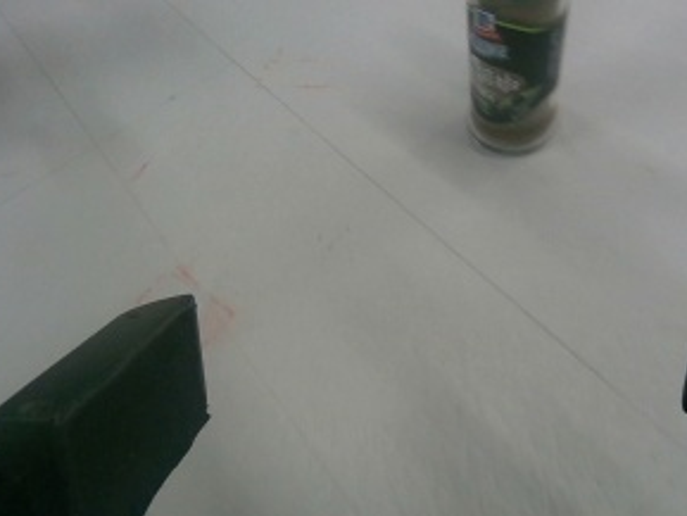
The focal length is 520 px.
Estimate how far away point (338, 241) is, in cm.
22.7
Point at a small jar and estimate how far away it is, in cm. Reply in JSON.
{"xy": [514, 27], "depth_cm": 18.9}
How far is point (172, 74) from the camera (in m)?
0.309
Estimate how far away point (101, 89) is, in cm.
31.1
